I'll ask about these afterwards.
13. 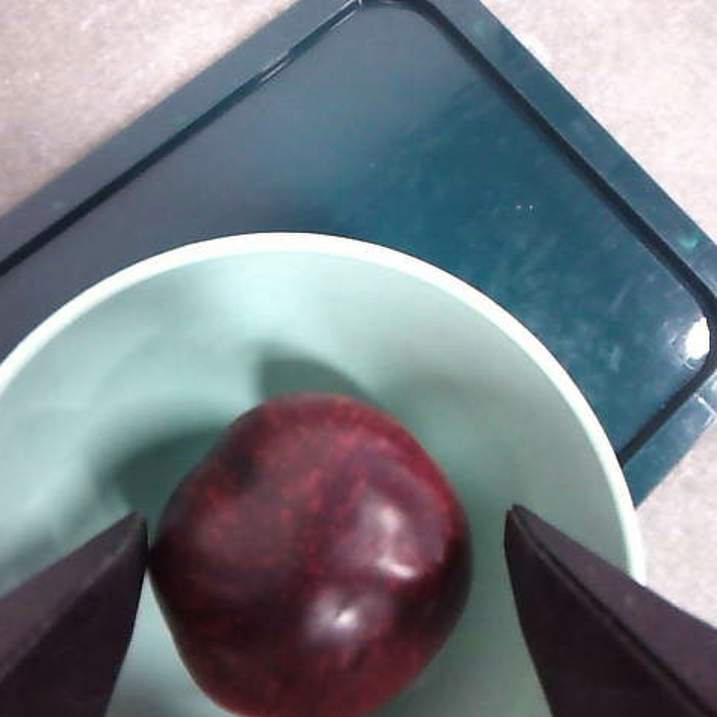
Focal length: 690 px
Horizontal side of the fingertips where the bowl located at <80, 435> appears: left
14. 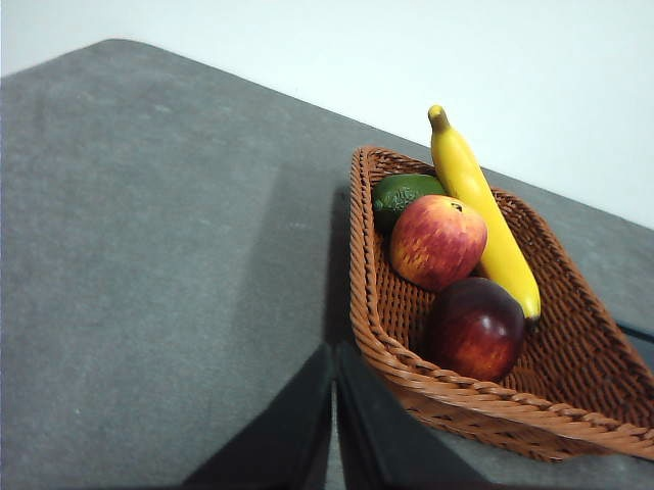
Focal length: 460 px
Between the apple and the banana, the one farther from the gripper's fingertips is the banana.
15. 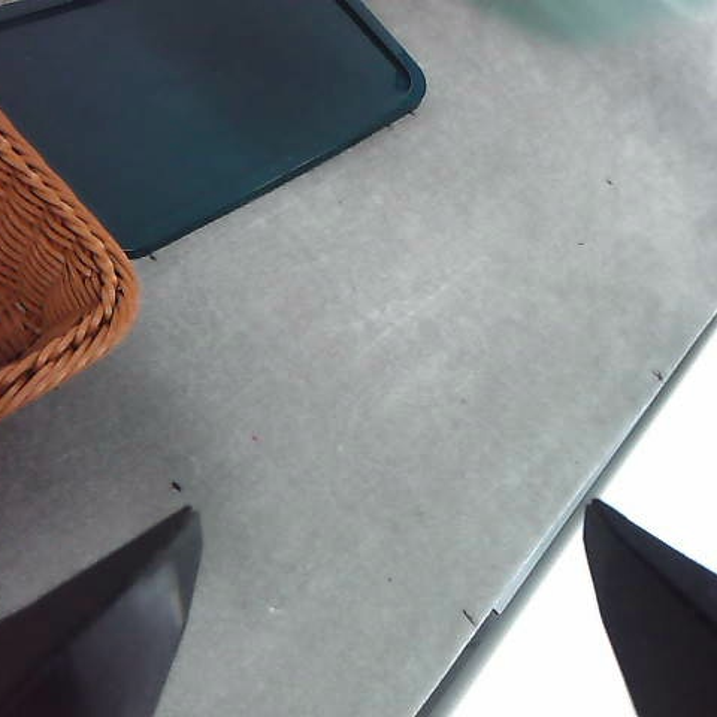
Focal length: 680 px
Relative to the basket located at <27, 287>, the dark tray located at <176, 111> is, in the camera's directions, 0.04 meters right, 0.11 meters up and 0.09 meters forward.
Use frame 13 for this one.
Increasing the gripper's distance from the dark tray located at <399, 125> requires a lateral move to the left.
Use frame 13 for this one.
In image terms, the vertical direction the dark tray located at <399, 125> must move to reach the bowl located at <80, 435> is down.
